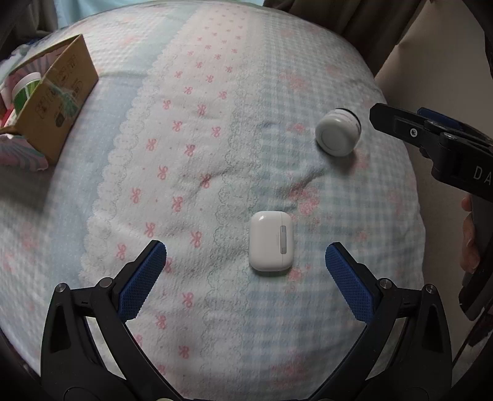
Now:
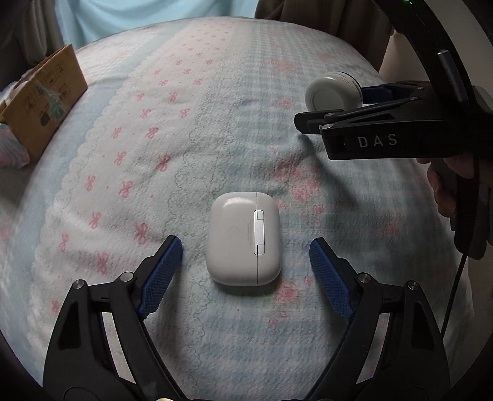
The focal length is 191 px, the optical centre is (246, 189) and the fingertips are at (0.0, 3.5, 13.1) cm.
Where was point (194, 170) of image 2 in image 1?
[234, 190]
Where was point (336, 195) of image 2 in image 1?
[328, 211]
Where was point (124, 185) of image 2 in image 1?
[174, 200]
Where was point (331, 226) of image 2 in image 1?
[323, 233]
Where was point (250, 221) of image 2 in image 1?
[278, 233]
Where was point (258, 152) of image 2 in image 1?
[279, 177]
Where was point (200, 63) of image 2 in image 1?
[221, 69]
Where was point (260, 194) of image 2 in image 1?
[283, 213]
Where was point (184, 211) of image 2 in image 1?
[229, 221]
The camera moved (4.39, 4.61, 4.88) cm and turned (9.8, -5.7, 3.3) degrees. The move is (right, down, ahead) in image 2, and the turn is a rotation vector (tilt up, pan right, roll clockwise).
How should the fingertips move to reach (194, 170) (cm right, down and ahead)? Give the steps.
Same point in image 1: (234, 190)
Lens distortion: small
Corrected for the turn = (234, 190) rotated by (-9.8, 5.7, -3.3) degrees = (254, 223)
Parallax in x = 254 - 194 = 60 px
Pixels from centre = 254 - 246 = 8 px
Depth = (focal length * move right - pixels from centre * move ahead) / parallax = (191 * 4.39 - 8 * 4.88) / 60 = (838.49 - 39.04) / 60 = 799.45 / 60 = 13.3 cm
Right of the camera = (x - centre x) * depth / focal length = (194 - 246) * 13.3 / 191 = -3.6 cm
Down from the camera = (y - centre y) * depth / focal length = (170 - 189) * 13.3 / 191 = -1.3 cm
From the fingertips = (right, down, depth) - fingertips = (-3.6, -1.3, 13.3) - (0.0, 3.5, 13.1) = (-3.6, -4.8, 0.2) cm
Between the fingers? no
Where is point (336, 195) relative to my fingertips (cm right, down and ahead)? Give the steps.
Same point in image 1: (328, 211)
Lens distortion: too large to triangulate
Estimated depth: about 12.6 cm
Right of the camera: about 6.5 cm
Down from the camera: about 0.4 cm
From the fingertips = (right, down, depth) - fingertips = (6.5, 0.4, 12.6) - (0.0, 3.5, 13.1) = (6.5, -3.1, -0.5) cm
Between the fingers? no
